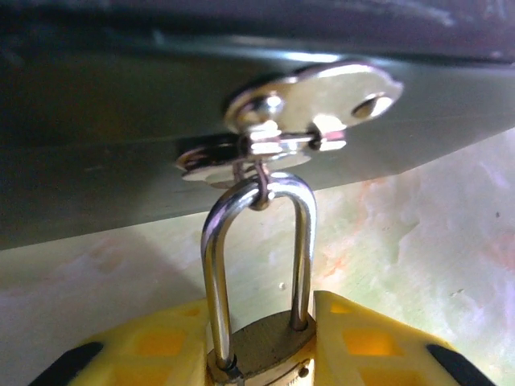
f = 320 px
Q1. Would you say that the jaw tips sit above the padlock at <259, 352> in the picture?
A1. Yes.

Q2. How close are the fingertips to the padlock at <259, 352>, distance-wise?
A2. The gap is 0.021 m.

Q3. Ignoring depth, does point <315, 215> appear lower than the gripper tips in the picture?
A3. No.

